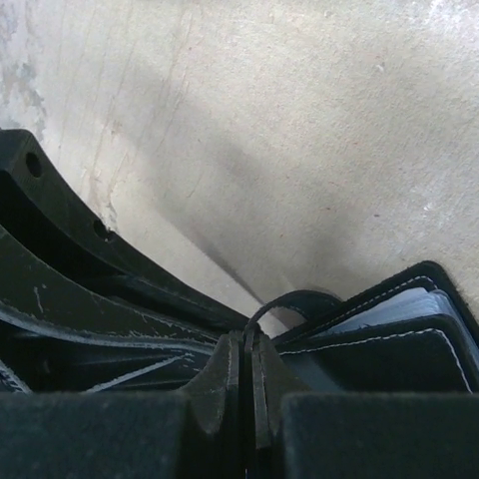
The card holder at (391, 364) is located 49 mm from the end effector's fingertips.
